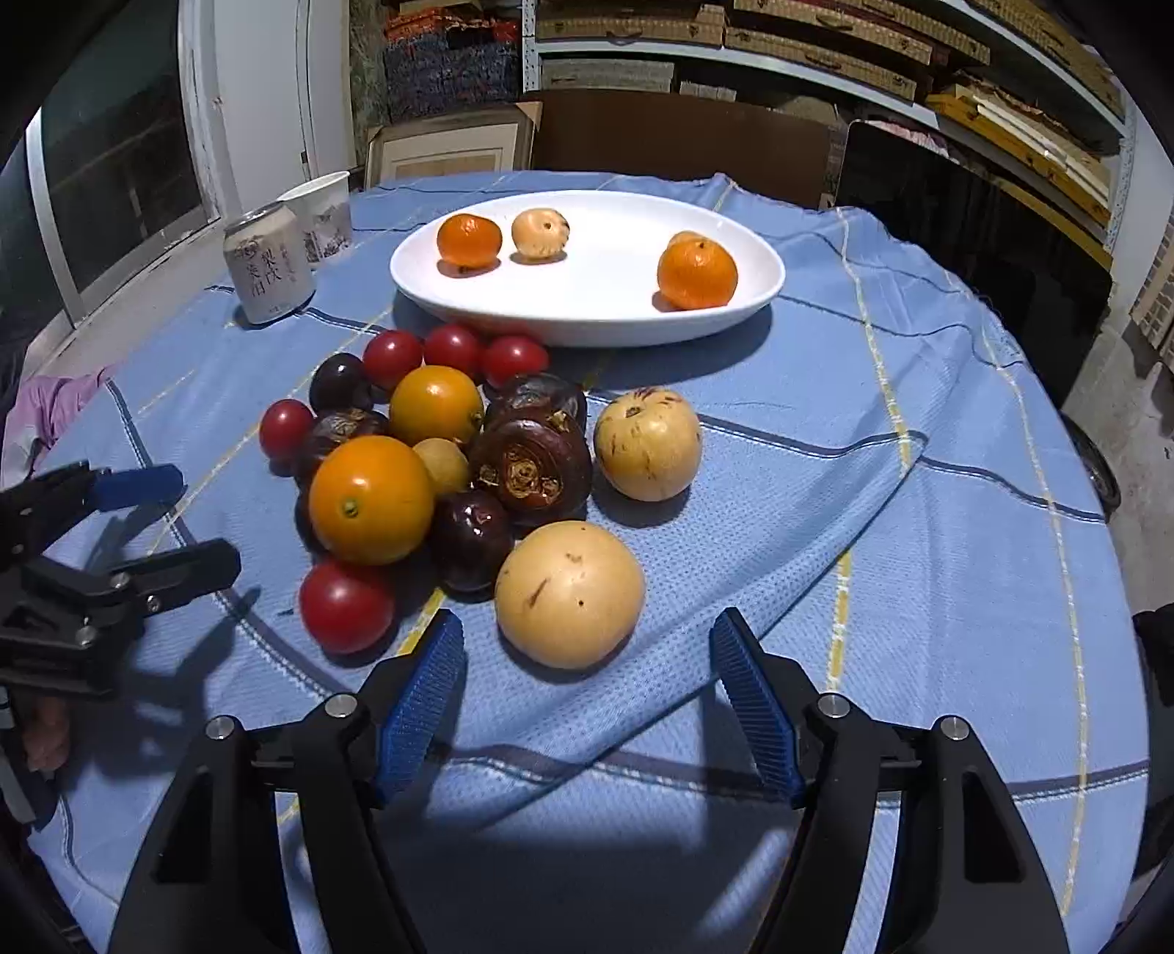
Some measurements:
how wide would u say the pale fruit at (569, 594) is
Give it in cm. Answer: 4.0 centimetres.
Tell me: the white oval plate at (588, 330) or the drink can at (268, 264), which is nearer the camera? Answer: The white oval plate.
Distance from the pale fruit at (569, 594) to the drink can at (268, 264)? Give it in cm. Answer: 32.5 centimetres.
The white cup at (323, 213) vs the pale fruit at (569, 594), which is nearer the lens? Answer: The pale fruit.
